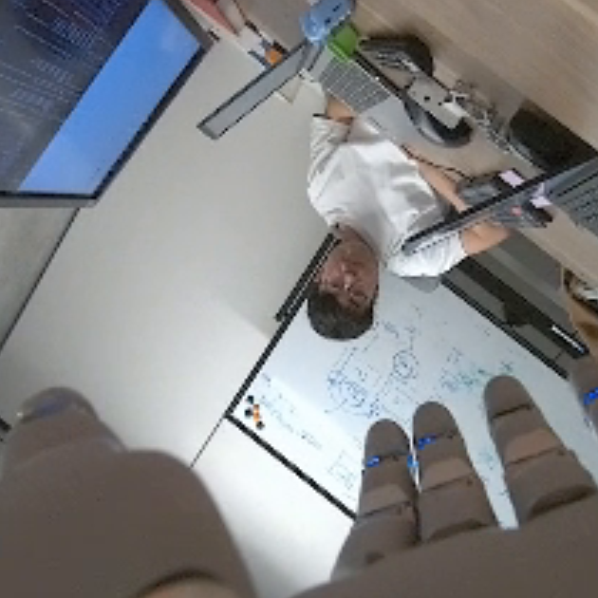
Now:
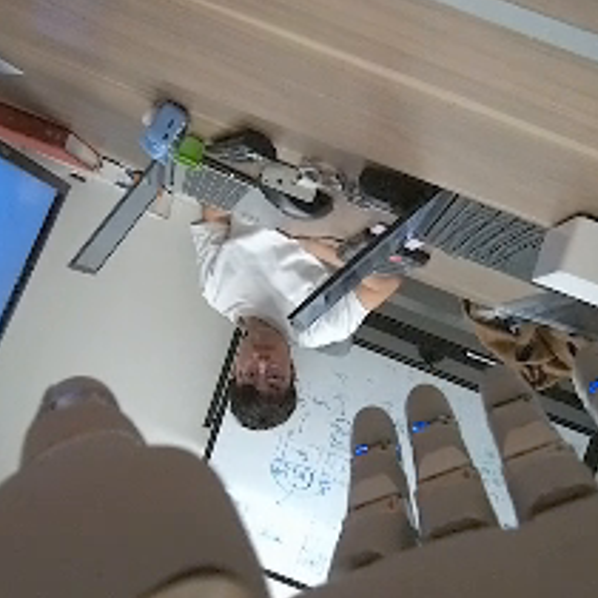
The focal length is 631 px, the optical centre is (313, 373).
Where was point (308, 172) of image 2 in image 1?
[460, 97]
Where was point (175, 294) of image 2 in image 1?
[281, 182]
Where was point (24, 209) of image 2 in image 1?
[164, 55]
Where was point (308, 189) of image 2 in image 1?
[453, 115]
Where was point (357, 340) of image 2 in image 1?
[445, 280]
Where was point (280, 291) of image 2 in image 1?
[384, 210]
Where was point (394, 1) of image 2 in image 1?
out of view
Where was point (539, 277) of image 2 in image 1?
out of view
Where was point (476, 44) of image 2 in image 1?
out of view
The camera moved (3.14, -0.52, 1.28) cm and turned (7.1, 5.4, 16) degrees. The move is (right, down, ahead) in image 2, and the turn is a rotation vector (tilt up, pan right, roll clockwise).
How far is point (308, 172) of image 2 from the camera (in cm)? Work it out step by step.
Same point in image 1: (460, 97)
Lens distortion: small, but non-square pixels can throw off triangulation
Depth by eye ≈ 79.5 cm
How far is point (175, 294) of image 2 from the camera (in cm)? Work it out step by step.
Same point in image 1: (281, 182)
Lens distortion: small, but non-square pixels can throw off triangulation
Depth by eye ≈ 236.5 cm
